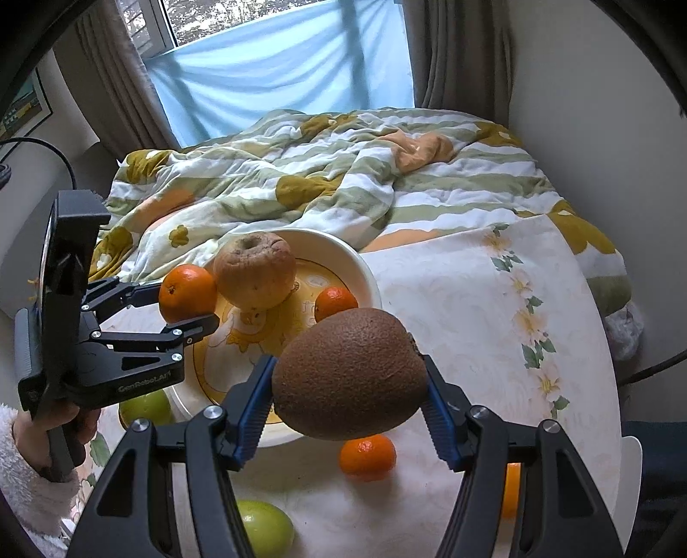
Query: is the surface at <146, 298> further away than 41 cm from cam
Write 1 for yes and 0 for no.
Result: 0
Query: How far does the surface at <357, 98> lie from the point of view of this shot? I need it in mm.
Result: 1067 mm.
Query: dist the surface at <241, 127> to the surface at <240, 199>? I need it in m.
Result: 0.890 m.
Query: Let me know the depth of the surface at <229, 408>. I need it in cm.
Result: 7.5 cm.
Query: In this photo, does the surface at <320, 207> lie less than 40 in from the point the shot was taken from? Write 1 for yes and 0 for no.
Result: 1
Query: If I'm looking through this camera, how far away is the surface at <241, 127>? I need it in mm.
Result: 1153 mm.
